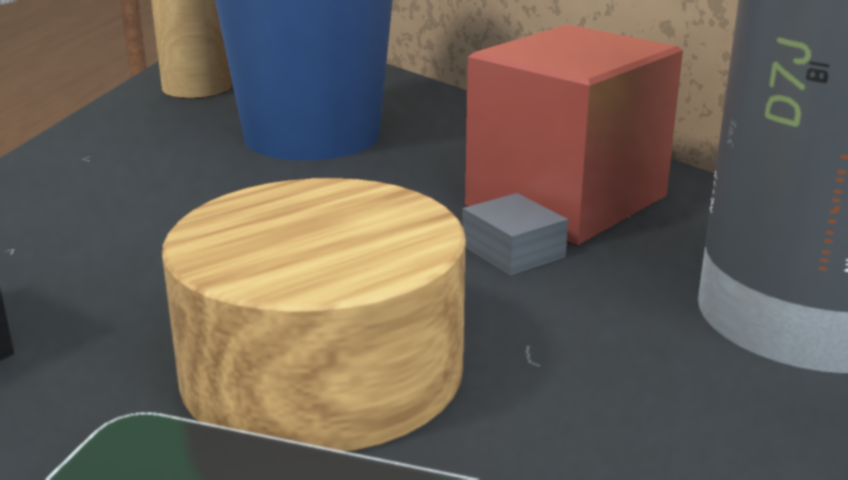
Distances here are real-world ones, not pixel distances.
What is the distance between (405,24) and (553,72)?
0.17 metres

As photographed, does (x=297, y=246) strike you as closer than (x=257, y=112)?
Yes

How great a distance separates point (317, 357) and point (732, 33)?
7.28 inches

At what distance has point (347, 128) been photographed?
12.91 inches

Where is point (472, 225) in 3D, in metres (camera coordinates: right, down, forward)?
(0.013, -0.004, 0.264)

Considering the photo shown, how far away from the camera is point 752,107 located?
0.675ft

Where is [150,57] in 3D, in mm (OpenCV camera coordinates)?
(-767, -512, 2779)

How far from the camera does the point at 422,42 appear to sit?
413mm

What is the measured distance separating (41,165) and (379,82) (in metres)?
0.12

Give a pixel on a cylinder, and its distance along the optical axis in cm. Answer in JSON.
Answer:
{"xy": [318, 310], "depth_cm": 17.4}

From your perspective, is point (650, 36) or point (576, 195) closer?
point (576, 195)

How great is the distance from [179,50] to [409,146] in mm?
105

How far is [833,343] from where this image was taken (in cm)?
21.1

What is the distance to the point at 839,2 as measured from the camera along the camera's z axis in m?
0.18

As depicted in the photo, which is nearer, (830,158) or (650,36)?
(830,158)

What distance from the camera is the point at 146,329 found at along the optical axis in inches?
9.09

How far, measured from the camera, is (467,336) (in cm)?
22.8

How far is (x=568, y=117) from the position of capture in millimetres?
257
